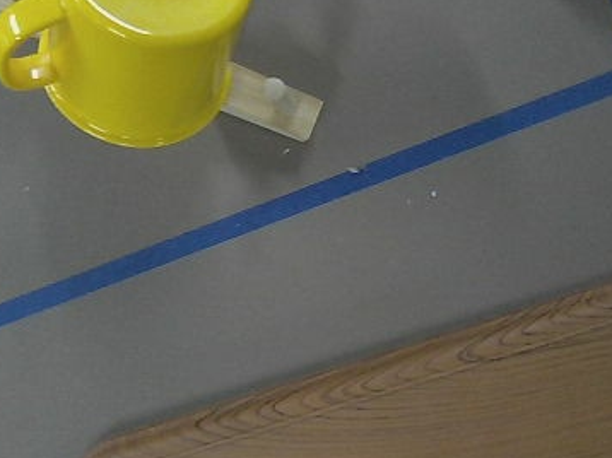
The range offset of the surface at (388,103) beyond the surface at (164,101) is 74 mm.
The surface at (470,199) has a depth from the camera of 349 mm.
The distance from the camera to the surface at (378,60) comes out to 354 mm.
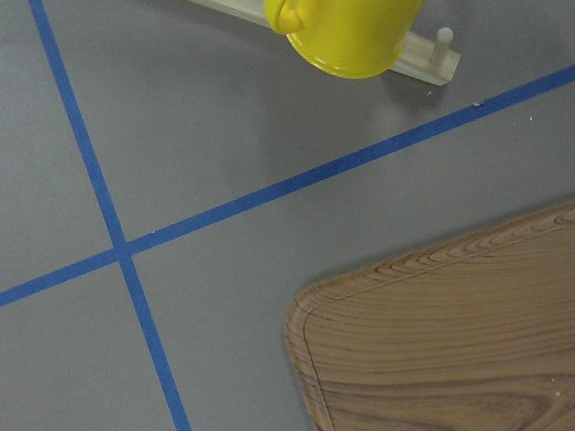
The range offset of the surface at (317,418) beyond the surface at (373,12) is 82 mm.
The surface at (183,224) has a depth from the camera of 366 mm.
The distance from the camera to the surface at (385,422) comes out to 324 mm.
